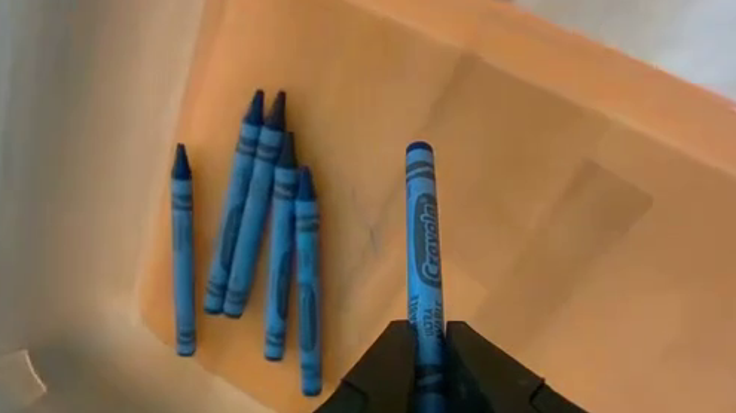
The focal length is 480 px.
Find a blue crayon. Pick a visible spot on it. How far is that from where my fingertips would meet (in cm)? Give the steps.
Where the fingertips would meet: at (431, 344), depth ≈ 11.0 cm
Blue crayon: at (241, 167), depth ≈ 17.4 cm
Forward = object depth - fingertip depth = 17.4 - 11.0 = 6.4 cm
Right of the fingertips ≈ -6.2 cm
Down from the fingertips ≈ -5.3 cm
Distance = sqrt(forward^2 + right^2 + down^2) = sqrt(6.4^2 + (-6.2)^2 + (-5.3)^2) = 10.4 cm
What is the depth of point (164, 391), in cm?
21.3
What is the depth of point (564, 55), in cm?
13.9
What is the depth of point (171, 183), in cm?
18.4
